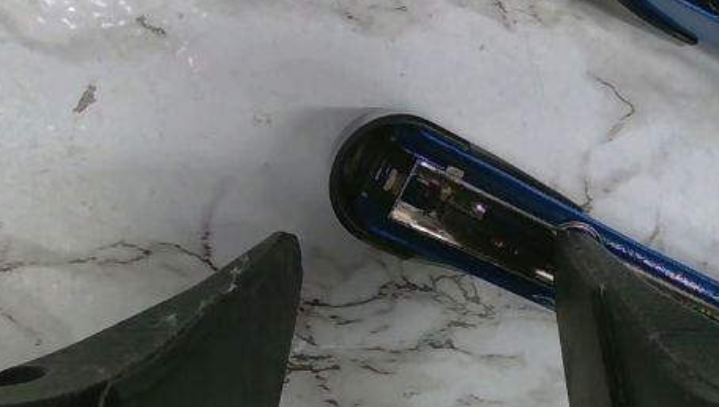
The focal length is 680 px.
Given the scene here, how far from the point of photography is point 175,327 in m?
0.096

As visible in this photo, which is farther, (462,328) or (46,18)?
(462,328)

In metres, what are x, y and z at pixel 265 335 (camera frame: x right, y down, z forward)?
(-0.016, 0.023, 0.124)

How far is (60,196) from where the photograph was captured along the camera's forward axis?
5.92 inches

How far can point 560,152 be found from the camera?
0.553 feet

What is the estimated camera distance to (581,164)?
0.170 m

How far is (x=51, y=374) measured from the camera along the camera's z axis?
8.0 centimetres

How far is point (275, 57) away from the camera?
15.0 centimetres

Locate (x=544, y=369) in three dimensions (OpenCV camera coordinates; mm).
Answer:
(51, 46, 184)

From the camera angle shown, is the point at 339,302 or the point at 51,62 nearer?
the point at 51,62

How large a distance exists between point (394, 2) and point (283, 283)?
6.6 cm

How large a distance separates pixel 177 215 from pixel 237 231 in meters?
0.013

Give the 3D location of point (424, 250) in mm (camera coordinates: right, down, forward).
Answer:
(15, 10, 148)

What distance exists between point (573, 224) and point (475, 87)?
1.57 inches

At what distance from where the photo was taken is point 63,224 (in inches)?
5.98

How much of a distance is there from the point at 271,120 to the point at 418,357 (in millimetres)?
70

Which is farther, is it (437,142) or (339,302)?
(339,302)

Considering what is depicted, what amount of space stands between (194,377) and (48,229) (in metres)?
0.076

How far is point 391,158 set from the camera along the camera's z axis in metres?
0.146

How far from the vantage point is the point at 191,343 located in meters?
0.091

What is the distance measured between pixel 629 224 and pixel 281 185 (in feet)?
0.306
